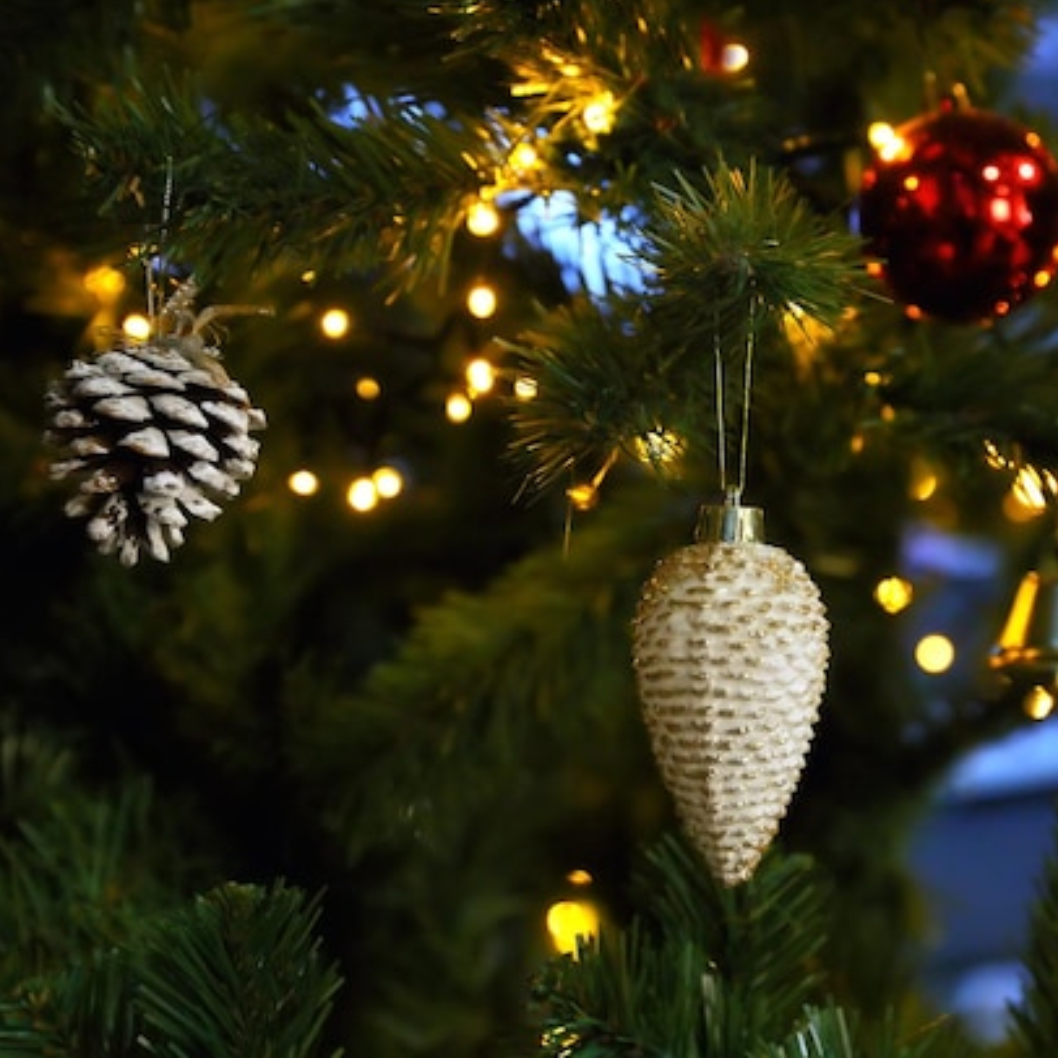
Input: Camera distance of the red christmas ball ornament near column 962, row 214? Answer in inches. Answer in a sentence.
Output: The red christmas ball ornament near column 962, row 214 sits about 32 in away.
Input: From where the camera sits, does the surface at column 84, row 749 lie nearer than the white glitter pine cone ornament near column 728, row 684?
Output: nope
Input: Distance of the surface at column 280, row 155 from the lens? Answer in inches. Answer in a sentence.
Output: The camera is 29 in from the surface at column 280, row 155.
Input: camera to the surface at column 126, row 730 distance pls
Answer in inches. Tell me briefly.
Output: 36 in, roughly.
Input: distance from the red christmas ball ornament near column 962, row 214 to the white glitter pine cone ornament near column 728, row 684? Answer in inches. Tell me briefly.
Output: Estimated: 8 in.
